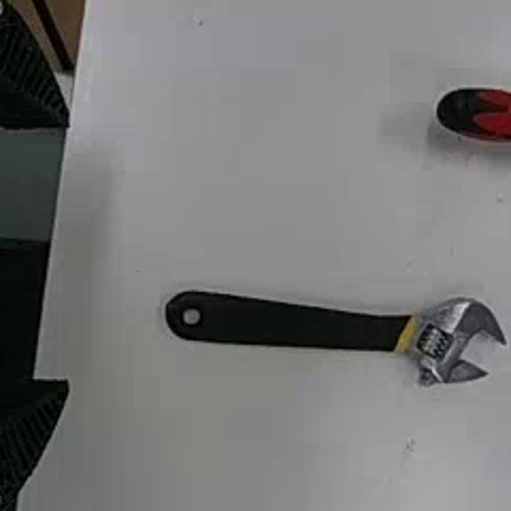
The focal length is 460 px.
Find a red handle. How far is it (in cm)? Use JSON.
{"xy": [488, 113], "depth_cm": 23.1}
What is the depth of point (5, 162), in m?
0.86
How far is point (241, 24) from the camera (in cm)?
23.8
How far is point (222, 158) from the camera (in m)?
0.24
